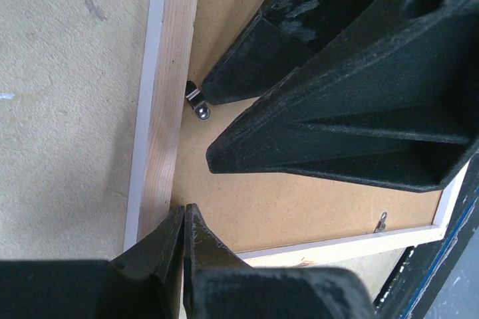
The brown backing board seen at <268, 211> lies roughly 6.8 cm from the fingertips.
